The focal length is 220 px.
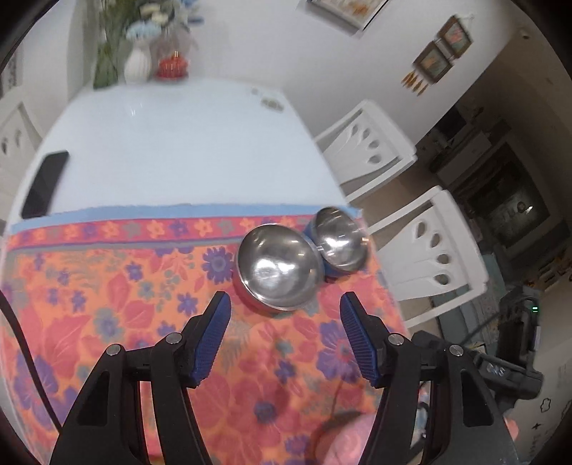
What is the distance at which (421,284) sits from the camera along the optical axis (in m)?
0.584

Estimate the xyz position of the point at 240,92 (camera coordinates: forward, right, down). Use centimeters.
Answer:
(62.9, -15.1, -50.6)

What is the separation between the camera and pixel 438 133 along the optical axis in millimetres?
3052

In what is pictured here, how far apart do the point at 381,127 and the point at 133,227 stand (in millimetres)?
813

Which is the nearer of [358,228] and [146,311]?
[146,311]

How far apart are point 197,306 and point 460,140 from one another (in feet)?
17.760

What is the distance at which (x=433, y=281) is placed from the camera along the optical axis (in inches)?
22.02

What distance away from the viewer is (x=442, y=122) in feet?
9.164

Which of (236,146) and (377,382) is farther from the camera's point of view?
(236,146)

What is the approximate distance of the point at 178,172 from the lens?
0.362m

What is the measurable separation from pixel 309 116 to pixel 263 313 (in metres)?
0.943

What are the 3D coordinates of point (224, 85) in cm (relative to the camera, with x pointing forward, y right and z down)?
(61.9, -21.0, -54.2)

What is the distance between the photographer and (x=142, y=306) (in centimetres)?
23.0

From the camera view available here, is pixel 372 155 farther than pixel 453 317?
No

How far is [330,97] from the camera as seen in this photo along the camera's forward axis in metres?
0.848

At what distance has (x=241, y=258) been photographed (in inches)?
10.79

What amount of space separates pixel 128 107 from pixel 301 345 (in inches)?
26.44

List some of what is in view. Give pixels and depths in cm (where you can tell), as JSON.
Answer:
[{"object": "bare white table", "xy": [178, 142], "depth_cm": 40.0}, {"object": "red pot", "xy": [173, 66], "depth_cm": 46.0}, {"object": "floral cloth", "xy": [107, 304], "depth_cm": 20.6}, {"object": "black phone", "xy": [44, 182]}, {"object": "blue steel-lined bowl", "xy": [340, 243], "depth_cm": 38.9}, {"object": "red steel-lined bowl", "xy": [277, 269], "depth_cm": 31.6}]
